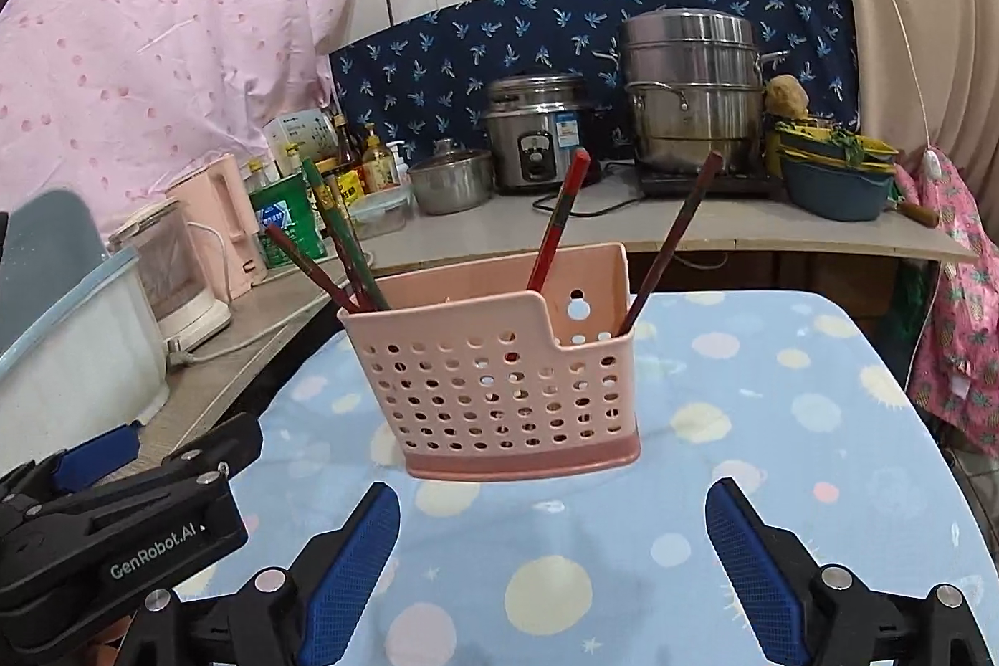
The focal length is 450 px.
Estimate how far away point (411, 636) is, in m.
0.226
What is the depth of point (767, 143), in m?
0.787
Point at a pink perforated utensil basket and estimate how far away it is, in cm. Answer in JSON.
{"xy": [492, 383], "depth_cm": 27.8}
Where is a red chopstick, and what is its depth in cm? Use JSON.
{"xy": [580, 163], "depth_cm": 20.1}
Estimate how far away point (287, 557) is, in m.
0.280
